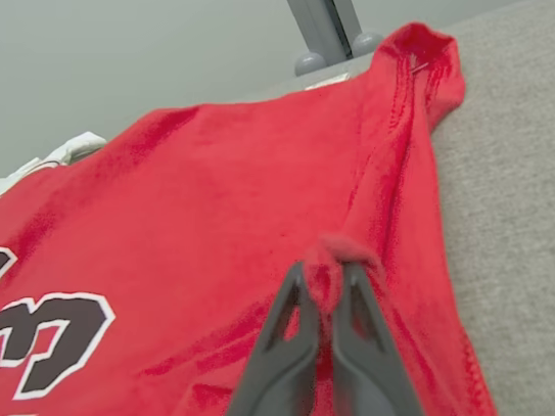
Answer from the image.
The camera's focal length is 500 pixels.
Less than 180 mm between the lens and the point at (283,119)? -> Nope
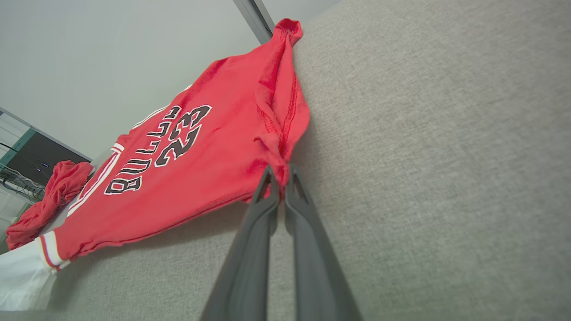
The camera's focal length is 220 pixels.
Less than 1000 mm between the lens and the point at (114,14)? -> Yep
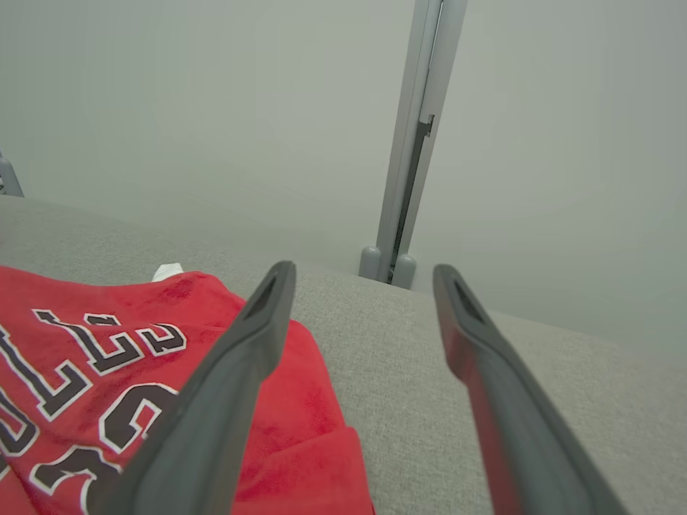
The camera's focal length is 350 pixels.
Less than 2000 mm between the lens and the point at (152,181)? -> Yep
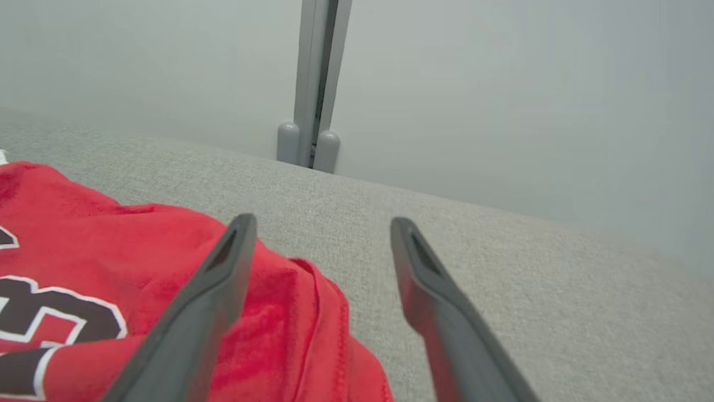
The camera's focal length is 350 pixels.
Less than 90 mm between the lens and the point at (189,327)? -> Yep
